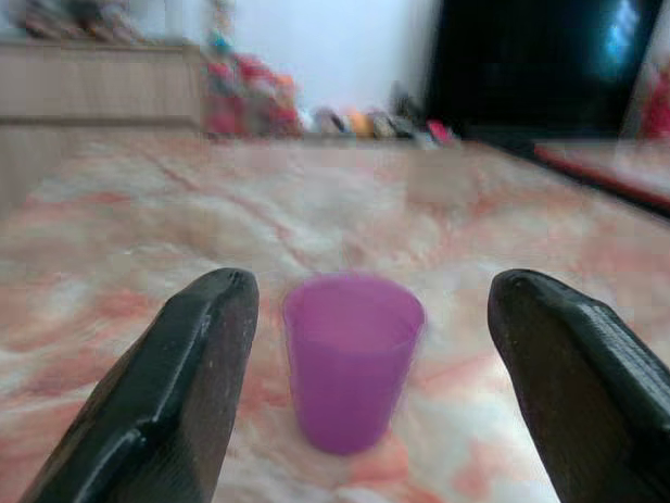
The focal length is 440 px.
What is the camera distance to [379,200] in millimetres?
628

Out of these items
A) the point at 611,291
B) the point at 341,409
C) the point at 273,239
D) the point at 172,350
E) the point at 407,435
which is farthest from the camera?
the point at 273,239

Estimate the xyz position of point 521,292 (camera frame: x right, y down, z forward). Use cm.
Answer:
(3.9, 0.9, 9.0)

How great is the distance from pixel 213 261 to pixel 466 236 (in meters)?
0.295

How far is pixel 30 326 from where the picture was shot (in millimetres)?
332

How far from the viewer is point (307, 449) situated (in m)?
0.242

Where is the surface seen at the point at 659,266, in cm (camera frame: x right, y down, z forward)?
(35.6, 1.7, 47.0)

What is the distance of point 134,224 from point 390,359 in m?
0.412

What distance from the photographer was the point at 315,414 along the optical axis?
0.219 m

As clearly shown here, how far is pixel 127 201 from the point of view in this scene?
22.89 inches

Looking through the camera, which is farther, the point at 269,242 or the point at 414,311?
the point at 269,242

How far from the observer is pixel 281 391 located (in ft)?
0.919

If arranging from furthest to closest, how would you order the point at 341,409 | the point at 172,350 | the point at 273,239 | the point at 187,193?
1. the point at 187,193
2. the point at 273,239
3. the point at 341,409
4. the point at 172,350

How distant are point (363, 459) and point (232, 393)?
0.590 feet

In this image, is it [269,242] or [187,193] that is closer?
[269,242]

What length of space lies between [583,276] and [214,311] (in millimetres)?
458

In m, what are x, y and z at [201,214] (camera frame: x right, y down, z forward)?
(-0.167, -0.046, 0.549)

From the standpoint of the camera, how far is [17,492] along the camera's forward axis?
0.215m

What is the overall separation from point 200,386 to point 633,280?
1.626ft

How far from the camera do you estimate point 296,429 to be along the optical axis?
253 mm

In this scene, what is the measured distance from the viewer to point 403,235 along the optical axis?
518 mm

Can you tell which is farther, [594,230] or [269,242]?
[594,230]

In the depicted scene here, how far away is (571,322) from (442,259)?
40.0 centimetres
